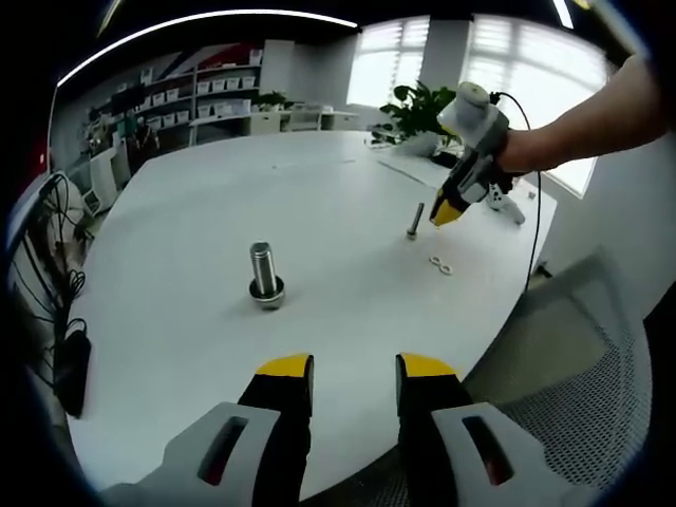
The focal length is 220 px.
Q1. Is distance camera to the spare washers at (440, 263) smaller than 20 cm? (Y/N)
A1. N

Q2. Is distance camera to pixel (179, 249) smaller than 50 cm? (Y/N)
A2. Y

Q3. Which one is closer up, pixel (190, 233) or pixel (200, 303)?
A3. pixel (200, 303)

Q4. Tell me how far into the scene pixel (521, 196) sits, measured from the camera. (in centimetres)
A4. 80.1

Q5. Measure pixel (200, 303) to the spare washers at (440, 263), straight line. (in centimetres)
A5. 31.8

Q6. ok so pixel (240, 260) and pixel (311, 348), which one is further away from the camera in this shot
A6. pixel (240, 260)

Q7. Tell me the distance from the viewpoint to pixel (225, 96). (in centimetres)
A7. 329.1

